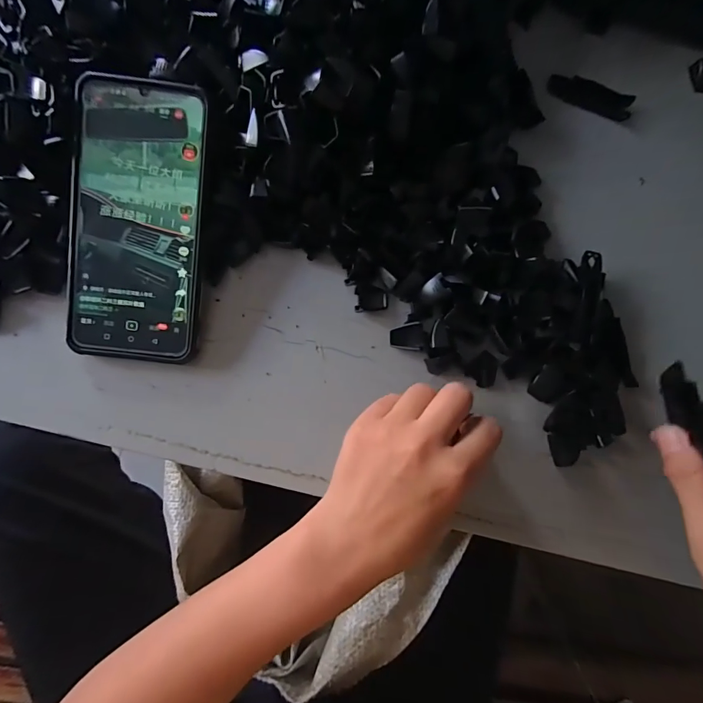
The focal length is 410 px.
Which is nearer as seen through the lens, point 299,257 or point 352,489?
point 352,489

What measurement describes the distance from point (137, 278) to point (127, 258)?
0.043 feet

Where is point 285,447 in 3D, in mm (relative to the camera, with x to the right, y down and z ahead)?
(-44, 64, 273)

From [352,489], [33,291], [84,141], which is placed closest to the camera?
[352,489]

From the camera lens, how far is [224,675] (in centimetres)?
22.1

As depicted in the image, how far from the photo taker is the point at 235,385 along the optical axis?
273mm

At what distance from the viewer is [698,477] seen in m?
0.216

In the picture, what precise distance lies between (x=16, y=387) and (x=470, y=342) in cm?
30.0

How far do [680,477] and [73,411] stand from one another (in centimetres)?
36.4

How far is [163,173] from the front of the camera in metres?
0.251

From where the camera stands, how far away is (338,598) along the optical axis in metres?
0.222

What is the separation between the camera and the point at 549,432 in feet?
0.929

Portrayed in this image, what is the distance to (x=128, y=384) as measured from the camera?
0.884 ft

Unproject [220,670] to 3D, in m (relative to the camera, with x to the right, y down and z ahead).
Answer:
(-0.070, 0.171, 0.218)

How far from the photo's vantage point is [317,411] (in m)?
0.278

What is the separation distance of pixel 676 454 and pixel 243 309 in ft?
0.899

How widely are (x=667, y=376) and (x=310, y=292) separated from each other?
22.0 centimetres

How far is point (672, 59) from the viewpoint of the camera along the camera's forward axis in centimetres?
33.1

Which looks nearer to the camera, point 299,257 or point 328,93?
point 328,93

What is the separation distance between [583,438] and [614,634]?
17.54 inches

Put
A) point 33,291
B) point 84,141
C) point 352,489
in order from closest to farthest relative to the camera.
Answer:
point 352,489, point 84,141, point 33,291

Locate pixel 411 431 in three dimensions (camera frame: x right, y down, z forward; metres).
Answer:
(0.032, 0.043, 0.219)
